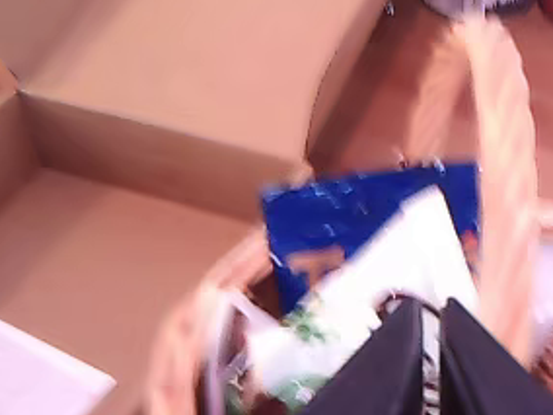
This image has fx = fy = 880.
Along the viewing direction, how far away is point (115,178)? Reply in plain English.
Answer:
Close to 57.9 cm.
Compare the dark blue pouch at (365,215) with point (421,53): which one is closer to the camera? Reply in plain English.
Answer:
Looks like the dark blue pouch at (365,215).
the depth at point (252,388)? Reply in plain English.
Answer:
Close to 34.1 cm.
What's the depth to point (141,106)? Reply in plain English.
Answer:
It's 53.3 cm away.
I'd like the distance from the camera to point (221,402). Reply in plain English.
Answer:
Point (221,402) sits about 33.9 cm away.
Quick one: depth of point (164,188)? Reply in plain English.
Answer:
The camera is 56.1 cm from point (164,188).
